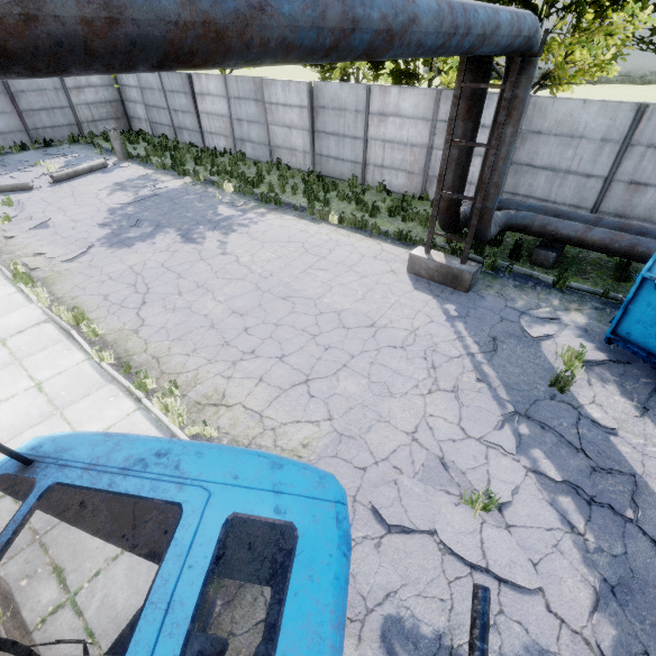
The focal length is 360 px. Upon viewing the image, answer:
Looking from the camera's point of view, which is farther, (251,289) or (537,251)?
(537,251)

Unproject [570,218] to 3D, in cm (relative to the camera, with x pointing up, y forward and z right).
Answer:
(304, 1007, 673)

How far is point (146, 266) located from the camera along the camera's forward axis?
33.7ft

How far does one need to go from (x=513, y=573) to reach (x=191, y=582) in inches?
171

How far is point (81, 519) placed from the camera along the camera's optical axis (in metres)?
2.52

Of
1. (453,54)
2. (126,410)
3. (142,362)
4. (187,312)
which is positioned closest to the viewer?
(453,54)

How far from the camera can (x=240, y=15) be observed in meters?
2.29

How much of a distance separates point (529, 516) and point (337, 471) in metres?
2.65

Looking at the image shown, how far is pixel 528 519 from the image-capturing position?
4.76m

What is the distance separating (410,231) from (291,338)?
5.87 meters

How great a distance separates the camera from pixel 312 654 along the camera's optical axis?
1.28m

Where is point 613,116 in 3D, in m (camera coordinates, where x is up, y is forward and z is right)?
(5.78, 9.94, 7.81)

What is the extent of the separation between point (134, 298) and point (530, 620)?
376 inches

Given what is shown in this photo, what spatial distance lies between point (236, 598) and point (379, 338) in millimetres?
5130

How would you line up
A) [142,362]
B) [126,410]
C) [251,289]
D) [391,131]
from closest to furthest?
[126,410]
[142,362]
[251,289]
[391,131]

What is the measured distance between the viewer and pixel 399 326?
8077 millimetres

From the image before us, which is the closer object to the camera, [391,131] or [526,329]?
[526,329]

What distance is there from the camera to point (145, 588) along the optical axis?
13.6 ft

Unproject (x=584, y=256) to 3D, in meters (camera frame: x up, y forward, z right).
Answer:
(2.11, 10.76, 7.64)

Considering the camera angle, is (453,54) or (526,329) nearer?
(453,54)

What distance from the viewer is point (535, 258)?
1021 cm

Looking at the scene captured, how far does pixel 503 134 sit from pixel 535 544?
759 centimetres

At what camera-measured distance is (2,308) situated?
8.62 m
